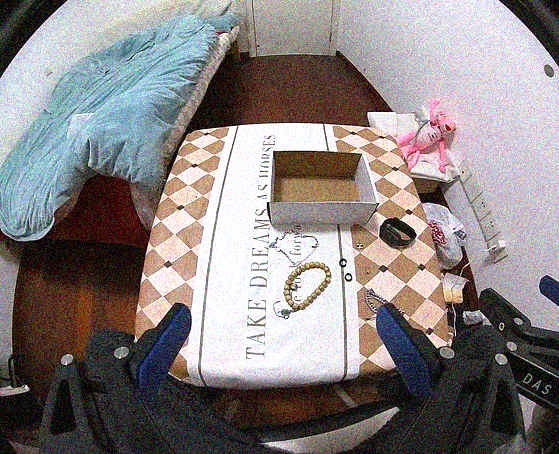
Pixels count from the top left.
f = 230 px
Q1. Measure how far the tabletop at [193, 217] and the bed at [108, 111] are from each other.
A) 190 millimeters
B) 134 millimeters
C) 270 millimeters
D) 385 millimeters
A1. D

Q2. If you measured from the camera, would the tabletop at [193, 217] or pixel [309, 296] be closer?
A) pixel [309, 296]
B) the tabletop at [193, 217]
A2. A

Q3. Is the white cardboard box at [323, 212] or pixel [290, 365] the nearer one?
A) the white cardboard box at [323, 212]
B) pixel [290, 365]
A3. B

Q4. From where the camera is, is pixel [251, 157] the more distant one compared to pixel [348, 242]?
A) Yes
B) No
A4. A

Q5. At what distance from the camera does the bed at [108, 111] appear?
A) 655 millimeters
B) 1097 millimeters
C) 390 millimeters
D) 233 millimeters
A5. C

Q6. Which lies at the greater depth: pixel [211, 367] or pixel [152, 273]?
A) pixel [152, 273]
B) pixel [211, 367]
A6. A

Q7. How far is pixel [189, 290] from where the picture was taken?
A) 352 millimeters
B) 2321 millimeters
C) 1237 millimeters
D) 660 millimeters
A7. A

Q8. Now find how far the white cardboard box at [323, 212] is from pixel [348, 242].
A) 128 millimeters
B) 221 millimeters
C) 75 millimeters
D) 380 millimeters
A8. C

